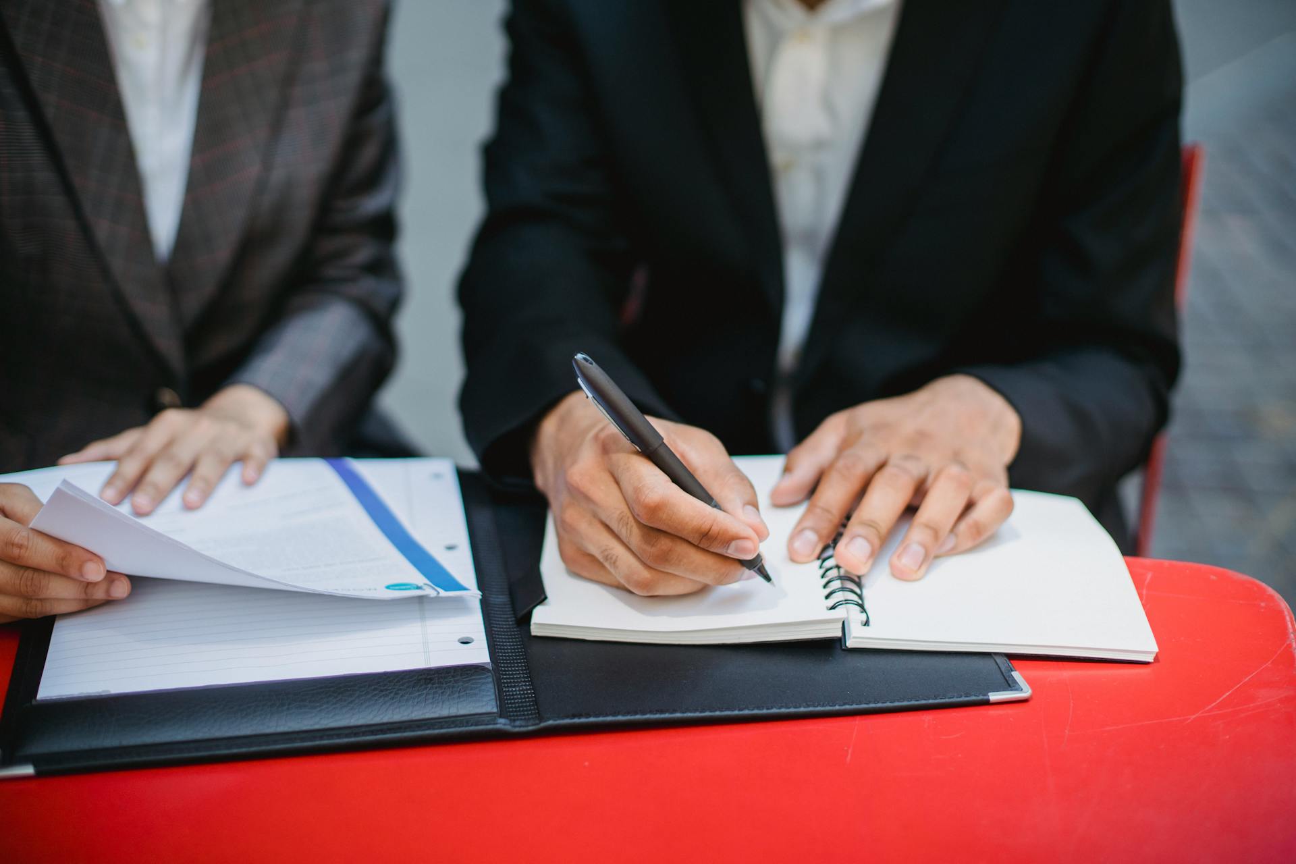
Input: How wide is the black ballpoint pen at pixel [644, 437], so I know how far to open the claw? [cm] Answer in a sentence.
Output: The width of the black ballpoint pen at pixel [644, 437] is 1.1 centimetres.
